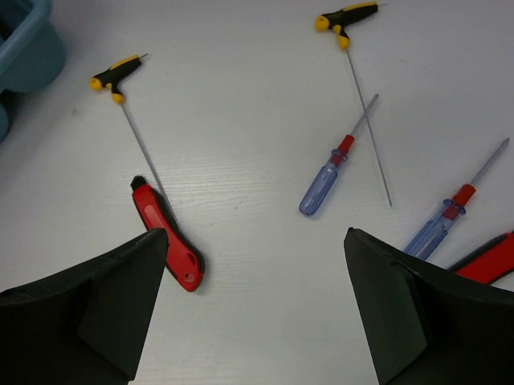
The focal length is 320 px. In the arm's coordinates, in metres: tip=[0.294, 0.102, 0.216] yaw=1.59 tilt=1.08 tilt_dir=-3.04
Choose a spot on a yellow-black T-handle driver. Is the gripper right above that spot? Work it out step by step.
Yellow-black T-handle driver: at (336, 20)
Going straight down, the gripper lands at: (288, 250)
Offset right in the picture ~ 0.069 m
Offset up in the picture ~ 0.276 m
Picture right, in the arm's axes = (cos(yaw), sin(yaw)) = (cos(1.59), sin(1.59)) = (-0.019, 1.000)
Picture up, in the arm's axes = (-sin(yaw), cos(yaw)) = (-1.000, -0.019)
Move = offset right * picture right + offset up * picture up = 0.069 * (-0.019, 1.000) + 0.276 * (-1.000, -0.019) = (-0.277, 0.064) m
Target = tip + move = (0.294, 0.102) + (-0.277, 0.064) = (0.017, 0.166) m
Length of the move = sqrt((-0.277)**2 + 0.064**2) = 0.284 m
Lined up (within 0.02 m)? 0.284 >= 0.02, so no
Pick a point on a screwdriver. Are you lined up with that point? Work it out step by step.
Screwdriver: at (325, 178)
Going straight down, the gripper lands at: (288, 250)
Offset right in the picture ~ 0.044 m
Offset up in the picture ~ 0.077 m
Picture right, in the arm's axes = (cos(yaw), sin(yaw)) = (cos(1.59), sin(1.59)) = (-0.019, 1.000)
Picture up, in the arm's axes = (-sin(yaw), cos(yaw)) = (-1.000, -0.019)
Move = offset right * picture right + offset up * picture up = 0.044 * (-0.019, 1.000) + 0.077 * (-1.000, -0.019) = (-0.078, 0.043) m
Target = tip + move = (0.294, 0.102) + (-0.078, 0.043) = (0.216, 0.145) m
Length of the move = sqrt((-0.078)**2 + 0.043**2) = 0.089 m
Lined up (within 0.02 m)? 0.089 >= 0.02, so no
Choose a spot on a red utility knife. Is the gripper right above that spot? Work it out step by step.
Red utility knife: at (185, 260)
Going straight down, the gripper lands at: (288, 250)
Offset right in the picture ~ -0.112 m
Offset up in the picture ~ -0.011 m
Picture right, in the arm's axes = (cos(yaw), sin(yaw)) = (cos(1.59), sin(1.59)) = (-0.019, 1.000)
Picture up, in the arm's axes = (-sin(yaw), cos(yaw)) = (-1.000, -0.019)
Move = offset right * picture right + offset up * picture up = -0.112 * (-0.019, 1.000) + (-0.011) * (-1.000, -0.019) = (0.013, -0.112) m
Target = tip + move = (0.294, 0.102) + (0.013, -0.112) = (0.307, -0.010) m
Length of the move = sqrt(0.013**2 + (-0.112)**2) = 0.113 m
Lined up (within 0.02 m)? 0.113 >= 0.02, so no
